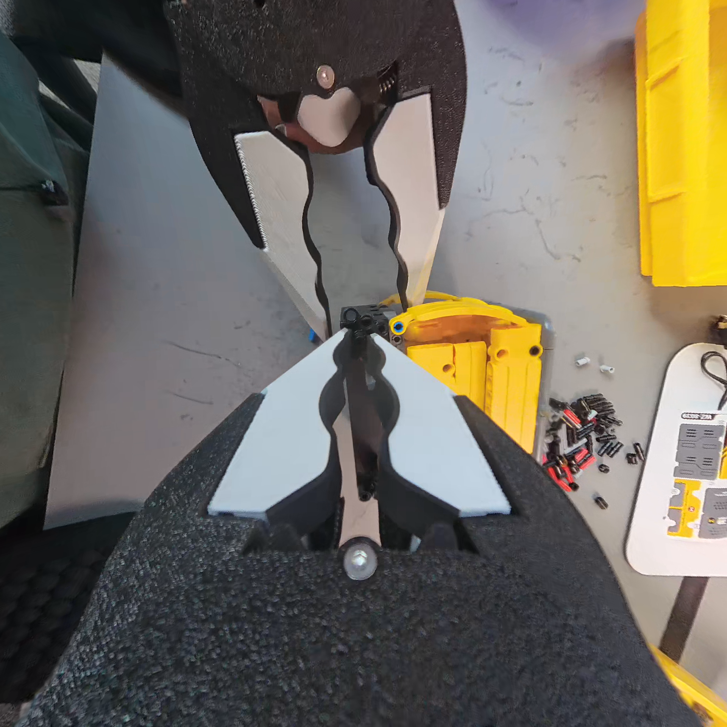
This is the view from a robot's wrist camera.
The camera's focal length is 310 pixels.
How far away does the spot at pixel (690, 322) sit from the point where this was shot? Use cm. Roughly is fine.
The spot at pixel (690, 322) sits 27 cm from the camera.
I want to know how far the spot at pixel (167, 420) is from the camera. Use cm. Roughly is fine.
The image puts the spot at pixel (167, 420) at a depth of 24 cm.
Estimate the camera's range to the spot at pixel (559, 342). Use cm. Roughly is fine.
The range from the camera to the spot at pixel (559, 342) is 26 cm.
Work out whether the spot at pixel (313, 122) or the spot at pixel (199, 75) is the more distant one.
Seen from the camera, of the spot at pixel (313, 122) and the spot at pixel (199, 75) the further one is the spot at pixel (313, 122).
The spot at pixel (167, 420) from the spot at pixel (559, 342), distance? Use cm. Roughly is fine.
The distance separating the spot at pixel (167, 420) and the spot at pixel (559, 342) is roughly 33 cm.
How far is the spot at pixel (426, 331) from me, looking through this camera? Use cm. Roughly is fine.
From the lens, the spot at pixel (426, 331) is about 15 cm away.
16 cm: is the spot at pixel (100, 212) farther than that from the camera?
Yes
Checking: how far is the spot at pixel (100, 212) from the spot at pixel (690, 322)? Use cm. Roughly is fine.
The straight-line distance between the spot at pixel (100, 212) and the spot at pixel (690, 322) is 48 cm.
